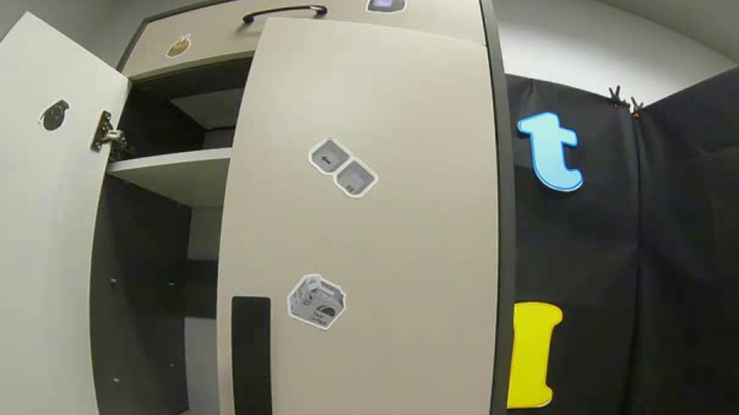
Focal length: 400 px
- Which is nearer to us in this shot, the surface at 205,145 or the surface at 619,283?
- the surface at 205,145
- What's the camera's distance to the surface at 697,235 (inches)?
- around 31.3 inches
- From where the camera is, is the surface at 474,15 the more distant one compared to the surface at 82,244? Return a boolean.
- true
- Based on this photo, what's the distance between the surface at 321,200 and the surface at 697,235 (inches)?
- around 40.4 inches
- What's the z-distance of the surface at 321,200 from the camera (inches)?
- around 14.1 inches
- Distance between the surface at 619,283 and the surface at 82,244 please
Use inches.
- around 50.0 inches
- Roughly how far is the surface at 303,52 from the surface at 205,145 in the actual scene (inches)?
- around 16.5 inches
